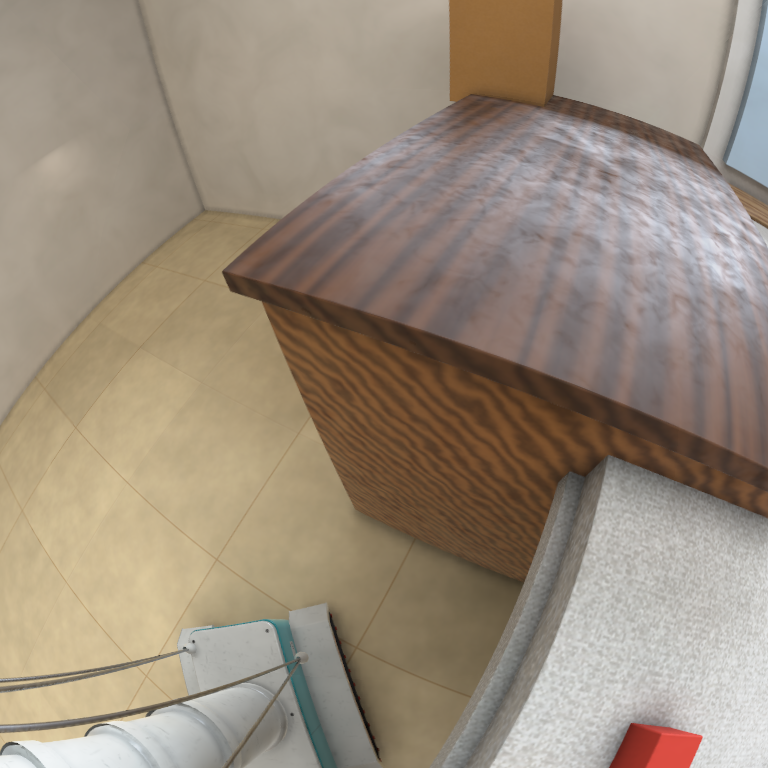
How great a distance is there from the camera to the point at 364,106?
1.291 m

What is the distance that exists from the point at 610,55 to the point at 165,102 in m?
2.350

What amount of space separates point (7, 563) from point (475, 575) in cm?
192.9

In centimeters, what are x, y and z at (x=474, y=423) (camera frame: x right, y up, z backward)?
(9.6, -4.2, -39.2)

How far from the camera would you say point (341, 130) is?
1432 mm

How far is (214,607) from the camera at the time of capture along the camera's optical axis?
2.986ft

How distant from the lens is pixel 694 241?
0.361 metres

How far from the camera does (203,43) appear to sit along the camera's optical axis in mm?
1203

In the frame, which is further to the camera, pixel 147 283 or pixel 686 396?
pixel 147 283

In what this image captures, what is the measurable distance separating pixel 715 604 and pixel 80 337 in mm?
2552

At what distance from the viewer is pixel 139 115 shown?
148.7cm

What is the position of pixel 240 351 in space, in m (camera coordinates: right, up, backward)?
(-0.592, 0.134, -1.474)

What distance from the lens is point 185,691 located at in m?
0.745

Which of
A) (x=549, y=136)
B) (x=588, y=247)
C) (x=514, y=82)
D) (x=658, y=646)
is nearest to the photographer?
(x=658, y=646)

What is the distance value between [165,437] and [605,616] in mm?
1443

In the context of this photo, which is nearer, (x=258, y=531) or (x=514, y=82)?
(x=514, y=82)

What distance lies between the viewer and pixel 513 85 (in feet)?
2.325

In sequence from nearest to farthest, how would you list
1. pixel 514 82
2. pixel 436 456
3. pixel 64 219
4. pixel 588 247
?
1. pixel 588 247
2. pixel 436 456
3. pixel 514 82
4. pixel 64 219

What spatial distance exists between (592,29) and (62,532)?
2.603 meters

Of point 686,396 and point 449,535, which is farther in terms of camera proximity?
point 449,535

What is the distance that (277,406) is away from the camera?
130.8cm

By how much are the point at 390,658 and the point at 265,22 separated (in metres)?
2.401

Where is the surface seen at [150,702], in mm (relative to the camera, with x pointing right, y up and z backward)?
(-725, -988, -706)
